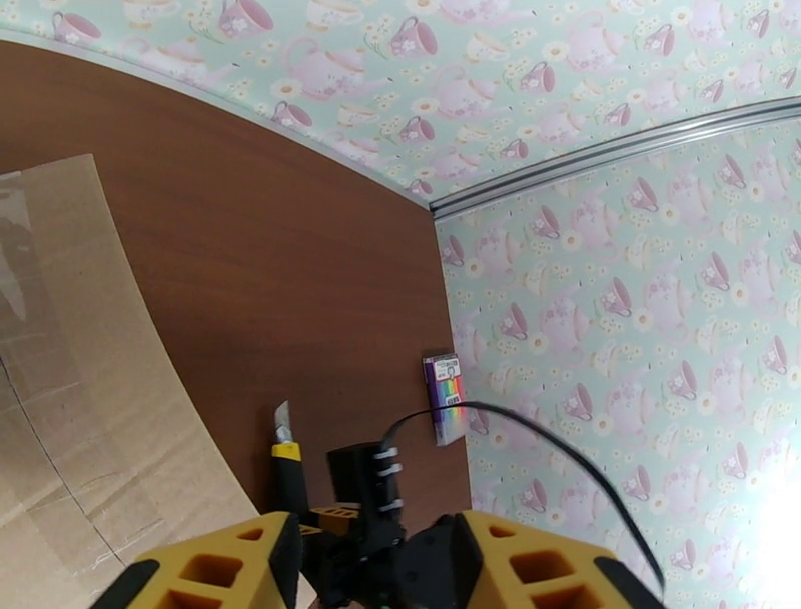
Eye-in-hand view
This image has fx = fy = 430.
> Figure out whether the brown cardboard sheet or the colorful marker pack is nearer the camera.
Going with the brown cardboard sheet.
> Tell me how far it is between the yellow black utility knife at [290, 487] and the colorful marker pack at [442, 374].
About 338 millimeters, straight-line.
